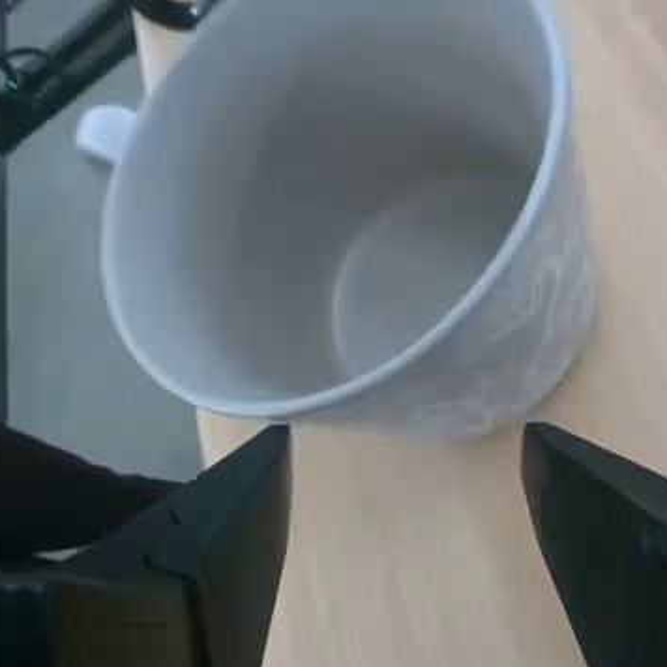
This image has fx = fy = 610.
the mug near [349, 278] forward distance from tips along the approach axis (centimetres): 8.2
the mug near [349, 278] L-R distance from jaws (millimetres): 10 left
